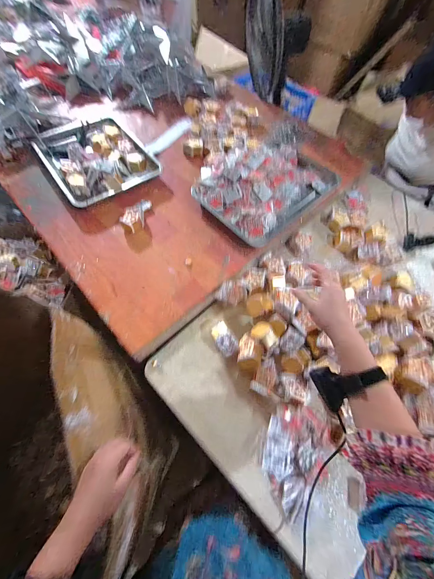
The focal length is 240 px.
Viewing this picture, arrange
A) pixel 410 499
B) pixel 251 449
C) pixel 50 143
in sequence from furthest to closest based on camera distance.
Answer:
pixel 50 143, pixel 251 449, pixel 410 499

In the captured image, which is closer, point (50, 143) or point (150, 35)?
point (50, 143)

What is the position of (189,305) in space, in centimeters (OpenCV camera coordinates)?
(-7.7, 4.6, 68.5)

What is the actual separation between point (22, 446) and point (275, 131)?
1720 mm

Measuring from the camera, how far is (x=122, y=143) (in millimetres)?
936

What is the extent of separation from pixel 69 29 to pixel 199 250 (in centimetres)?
133.4

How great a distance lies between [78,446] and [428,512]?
19.61 inches

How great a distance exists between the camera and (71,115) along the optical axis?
104.7 centimetres

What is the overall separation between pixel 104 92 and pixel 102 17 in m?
0.675

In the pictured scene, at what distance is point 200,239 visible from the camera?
2.610ft

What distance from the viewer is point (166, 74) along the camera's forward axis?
3.705 ft

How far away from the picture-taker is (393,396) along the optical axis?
348 millimetres

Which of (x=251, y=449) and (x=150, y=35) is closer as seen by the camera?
(x=251, y=449)

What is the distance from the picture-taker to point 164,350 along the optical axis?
0.642 meters

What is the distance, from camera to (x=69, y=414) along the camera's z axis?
433 millimetres

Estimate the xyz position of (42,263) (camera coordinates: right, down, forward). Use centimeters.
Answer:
(-64.6, -9.5, 88.6)

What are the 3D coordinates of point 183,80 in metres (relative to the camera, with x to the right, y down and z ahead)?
(-0.161, -0.989, 1.134)

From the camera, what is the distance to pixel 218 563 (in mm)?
414

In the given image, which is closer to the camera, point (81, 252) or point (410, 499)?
point (410, 499)

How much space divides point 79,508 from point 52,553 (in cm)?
4.7

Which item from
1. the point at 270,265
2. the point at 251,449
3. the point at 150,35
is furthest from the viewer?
the point at 150,35

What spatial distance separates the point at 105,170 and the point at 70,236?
261mm

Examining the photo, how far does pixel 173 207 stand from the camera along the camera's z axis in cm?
86.1
